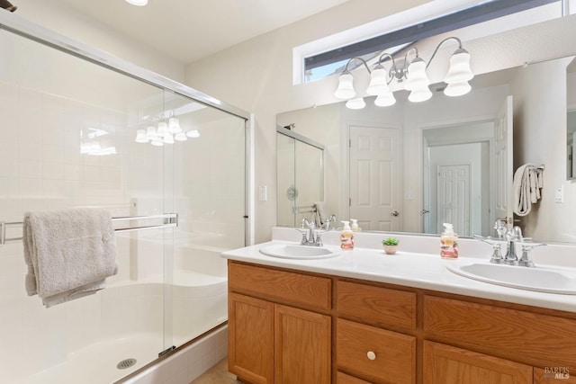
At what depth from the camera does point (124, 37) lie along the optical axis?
225 centimetres

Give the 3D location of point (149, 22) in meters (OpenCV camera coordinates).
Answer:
(-1.06, -1.31, 2.10)

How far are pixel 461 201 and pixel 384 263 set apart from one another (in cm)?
64

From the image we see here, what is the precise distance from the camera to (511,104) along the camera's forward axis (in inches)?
57.8

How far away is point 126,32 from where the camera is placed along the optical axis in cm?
224

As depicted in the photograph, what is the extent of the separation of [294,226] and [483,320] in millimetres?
1354

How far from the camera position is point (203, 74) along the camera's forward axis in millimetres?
2676

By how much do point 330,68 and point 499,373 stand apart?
2.00 m

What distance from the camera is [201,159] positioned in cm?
214

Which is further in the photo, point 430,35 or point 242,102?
point 242,102

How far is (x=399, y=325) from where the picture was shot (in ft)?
3.79

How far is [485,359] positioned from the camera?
1.00m

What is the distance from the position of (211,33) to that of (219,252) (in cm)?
181

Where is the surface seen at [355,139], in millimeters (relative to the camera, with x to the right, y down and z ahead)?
(472, -362, 1896)

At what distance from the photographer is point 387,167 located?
1.79 metres

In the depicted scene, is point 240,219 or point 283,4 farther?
point 240,219

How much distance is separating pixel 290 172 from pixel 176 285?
47.0 inches

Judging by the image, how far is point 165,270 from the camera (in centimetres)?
197

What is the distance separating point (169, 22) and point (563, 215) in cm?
280

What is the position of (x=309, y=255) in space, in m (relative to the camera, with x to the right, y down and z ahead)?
(0.14, 0.42, 1.80)

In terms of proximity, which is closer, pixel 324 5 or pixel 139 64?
pixel 324 5
